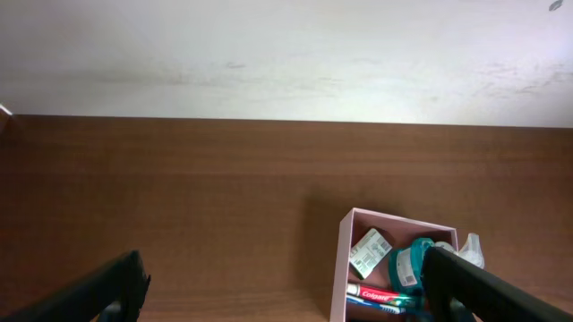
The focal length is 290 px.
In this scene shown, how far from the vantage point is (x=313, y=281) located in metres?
0.55

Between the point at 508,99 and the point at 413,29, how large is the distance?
14.41 inches

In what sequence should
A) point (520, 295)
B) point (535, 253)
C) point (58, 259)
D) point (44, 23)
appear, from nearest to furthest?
point (520, 295) → point (44, 23) → point (58, 259) → point (535, 253)

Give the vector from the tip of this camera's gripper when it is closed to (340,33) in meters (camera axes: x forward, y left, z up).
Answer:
(0.409, -0.093, 0.257)

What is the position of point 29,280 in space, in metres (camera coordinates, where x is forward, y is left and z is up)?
(0.508, 0.457, -0.210)

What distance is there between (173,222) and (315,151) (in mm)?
346

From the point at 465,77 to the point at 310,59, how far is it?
33.7cm

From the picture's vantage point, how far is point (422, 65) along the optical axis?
1.894 ft

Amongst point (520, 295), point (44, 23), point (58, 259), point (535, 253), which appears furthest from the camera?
point (535, 253)

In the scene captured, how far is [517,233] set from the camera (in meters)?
0.63

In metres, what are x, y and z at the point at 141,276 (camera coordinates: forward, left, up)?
(0.093, 0.047, -0.037)

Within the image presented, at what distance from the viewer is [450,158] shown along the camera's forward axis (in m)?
0.71

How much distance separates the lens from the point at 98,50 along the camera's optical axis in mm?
518

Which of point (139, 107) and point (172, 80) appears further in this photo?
point (139, 107)

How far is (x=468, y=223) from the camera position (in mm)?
635

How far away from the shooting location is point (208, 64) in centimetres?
55.9

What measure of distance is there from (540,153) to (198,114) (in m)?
0.88

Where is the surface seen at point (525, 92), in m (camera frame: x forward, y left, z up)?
(0.662, -0.546, 0.160)

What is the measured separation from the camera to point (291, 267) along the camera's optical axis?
0.56 meters

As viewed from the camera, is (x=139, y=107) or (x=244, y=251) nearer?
(x=244, y=251)

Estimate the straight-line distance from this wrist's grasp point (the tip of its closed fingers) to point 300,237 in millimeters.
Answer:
507

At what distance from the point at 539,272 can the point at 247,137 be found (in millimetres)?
687

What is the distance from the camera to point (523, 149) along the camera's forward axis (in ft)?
2.46

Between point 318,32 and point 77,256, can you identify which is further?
point 77,256

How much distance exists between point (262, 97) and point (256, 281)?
382 millimetres

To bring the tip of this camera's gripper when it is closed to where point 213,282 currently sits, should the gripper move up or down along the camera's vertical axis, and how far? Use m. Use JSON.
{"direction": "down", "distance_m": 0.188}

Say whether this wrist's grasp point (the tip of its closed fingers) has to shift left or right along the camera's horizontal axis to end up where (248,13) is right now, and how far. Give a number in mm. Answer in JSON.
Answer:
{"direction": "left", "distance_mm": 63}
